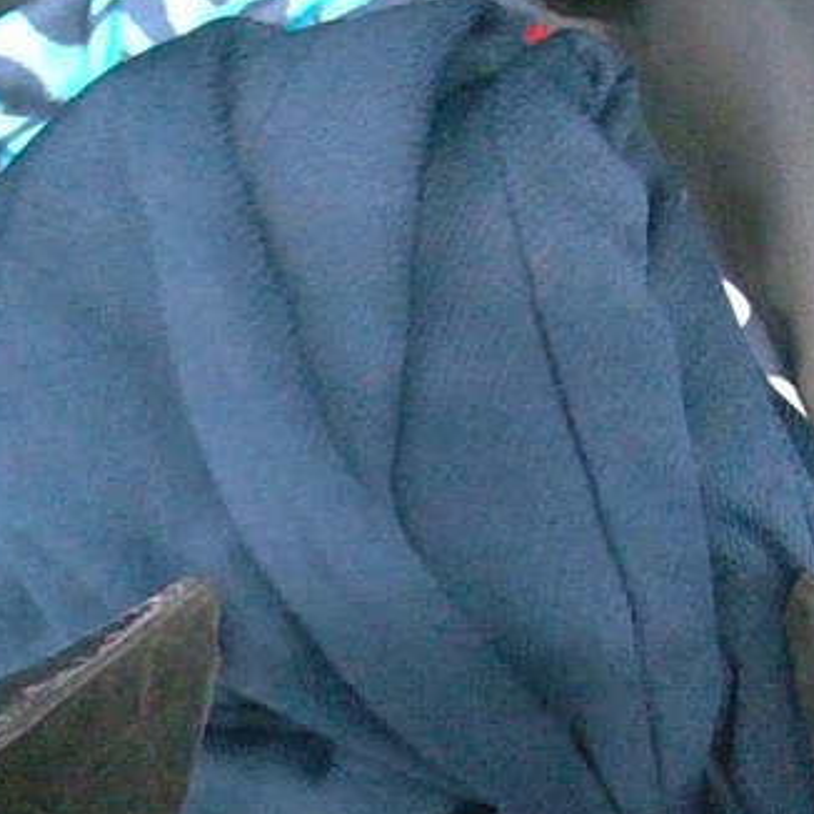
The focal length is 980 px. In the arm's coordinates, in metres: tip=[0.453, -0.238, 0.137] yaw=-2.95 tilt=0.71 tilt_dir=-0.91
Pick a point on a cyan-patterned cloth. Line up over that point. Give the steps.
Cyan-patterned cloth: pixel (86, 21)
Going straight down, the gripper lands at: (501, 561)
Error right in the image: about -0.089 m
Error up in the image: about 0.086 m
Image right, in the arm's axes = (cos(yaw), sin(yaw)) = (cos(-2.95), sin(-2.95)) = (-0.982, -0.190)
Image up, in the arm's axes = (-sin(yaw), cos(yaw)) = (0.190, -0.982)
Move = error right * image right + error up * image up = -0.089 * (-0.982, -0.190) + 0.086 * (0.190, -0.982) = (0.104, -0.068) m
Target = tip + move = (0.453, -0.238) + (0.104, -0.068) = (0.557, -0.306) m
Length of the move = sqrt(0.104^2 + (-0.068)^2) = 0.124 m
Lined up to begin with (within 0.02 m)? 0.124 >= 0.02, so no
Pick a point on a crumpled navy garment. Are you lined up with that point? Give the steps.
Crumpled navy garment: pixel (433, 470)
Going straight down, the gripper lands at: (501, 561)
Error right in the image: about -0.008 m
Error up in the image: about 0.015 m
Image right, in the arm's axes = (cos(yaw), sin(yaw)) = (cos(-2.95), sin(-2.95)) = (-0.982, -0.190)
Image up, in the arm's axes = (-sin(yaw), cos(yaw)) = (0.190, -0.982)
Move = error right * image right + error up * image up = -0.008 * (-0.982, -0.190) + 0.015 * (0.190, -0.982) = (0.011, -0.013) m
Target = tip + move = (0.453, -0.238) + (0.011, -0.013) = (0.464, -0.251) m
Length of the move = sqrt(0.011^2 + (-0.013)^2) = 0.017 m
Lined up (within 0.02 m)? 0.017 < 0.02, so yes
